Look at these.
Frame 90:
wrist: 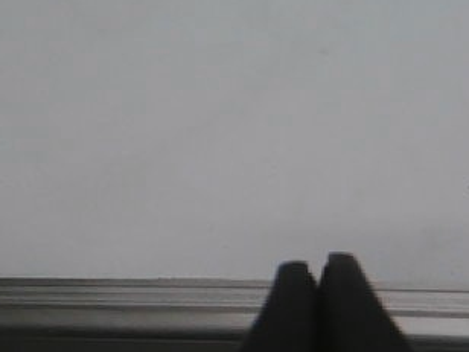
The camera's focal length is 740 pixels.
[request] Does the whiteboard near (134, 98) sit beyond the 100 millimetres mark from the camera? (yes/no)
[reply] Yes.
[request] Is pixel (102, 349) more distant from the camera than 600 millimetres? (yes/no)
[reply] No.
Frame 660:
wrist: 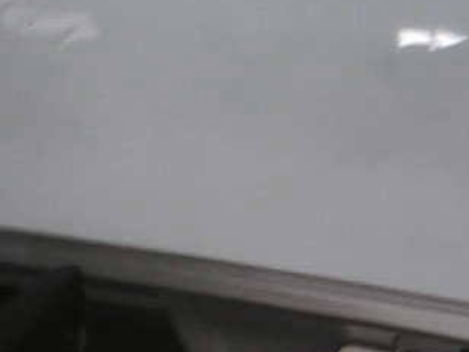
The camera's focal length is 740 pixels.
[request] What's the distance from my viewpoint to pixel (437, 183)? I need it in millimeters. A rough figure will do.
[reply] 326
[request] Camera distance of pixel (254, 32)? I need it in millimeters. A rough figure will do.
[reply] 335
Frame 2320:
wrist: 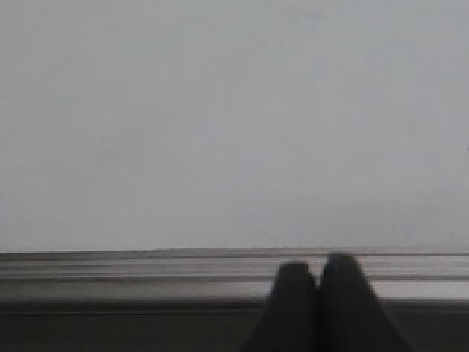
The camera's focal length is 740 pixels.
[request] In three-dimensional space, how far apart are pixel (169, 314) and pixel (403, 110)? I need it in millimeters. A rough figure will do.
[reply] 112
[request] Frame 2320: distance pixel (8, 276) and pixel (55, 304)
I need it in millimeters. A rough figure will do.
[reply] 22
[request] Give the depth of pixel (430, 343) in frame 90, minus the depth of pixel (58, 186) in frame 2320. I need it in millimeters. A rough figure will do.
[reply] -43
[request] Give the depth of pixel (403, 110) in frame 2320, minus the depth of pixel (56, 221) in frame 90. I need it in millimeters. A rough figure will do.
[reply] -40
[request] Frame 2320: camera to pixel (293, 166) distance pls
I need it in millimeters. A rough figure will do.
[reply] 270
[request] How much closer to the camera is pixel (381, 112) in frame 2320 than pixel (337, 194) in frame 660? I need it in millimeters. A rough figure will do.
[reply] 81
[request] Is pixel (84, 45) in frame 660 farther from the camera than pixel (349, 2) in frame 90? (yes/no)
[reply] Yes.
